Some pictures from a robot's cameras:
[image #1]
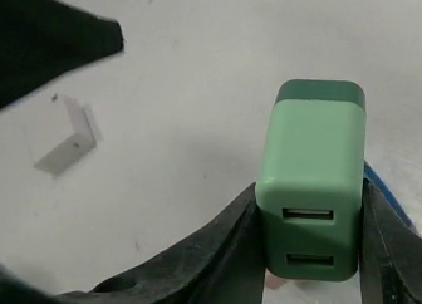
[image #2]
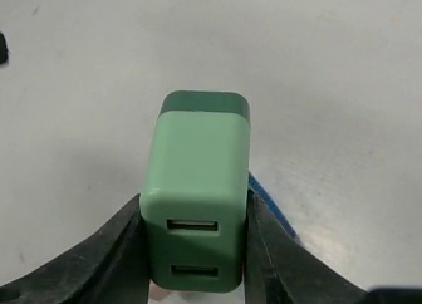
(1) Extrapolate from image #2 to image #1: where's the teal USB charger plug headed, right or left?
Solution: right
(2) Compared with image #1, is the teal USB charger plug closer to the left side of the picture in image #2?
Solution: yes
